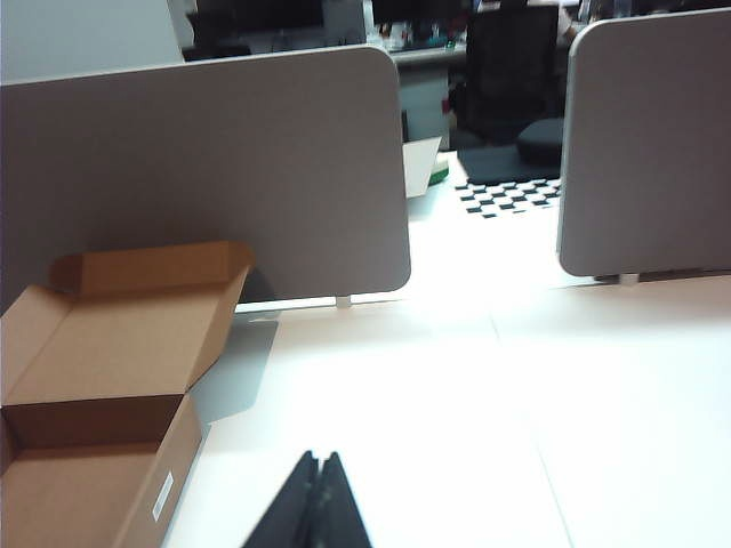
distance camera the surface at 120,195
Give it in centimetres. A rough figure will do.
67 cm.
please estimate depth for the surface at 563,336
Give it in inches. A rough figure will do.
26 in.
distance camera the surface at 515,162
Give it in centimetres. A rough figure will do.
125 cm.
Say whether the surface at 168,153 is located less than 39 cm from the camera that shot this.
No.
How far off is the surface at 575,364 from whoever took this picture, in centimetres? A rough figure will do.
60 cm.
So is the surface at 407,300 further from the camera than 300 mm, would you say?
Yes.
